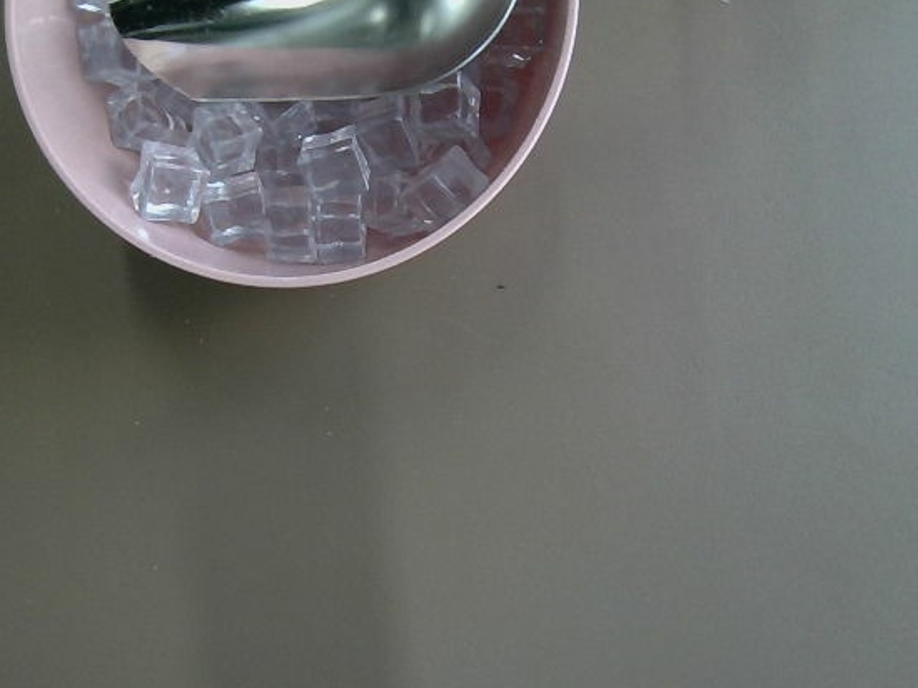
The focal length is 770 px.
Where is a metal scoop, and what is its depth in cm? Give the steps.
Location: (221, 34)
Edges: (122, 35), (493, 35)
Size in pixels = 493 - 122 = 371 px
Actual size ≈ 13.5 cm
Distance = focal length × actual size / size in pixels = 770 × 13.5 / 371 = 28.0 cm
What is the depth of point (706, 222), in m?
0.351
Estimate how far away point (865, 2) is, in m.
0.347
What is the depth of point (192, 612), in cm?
36.4
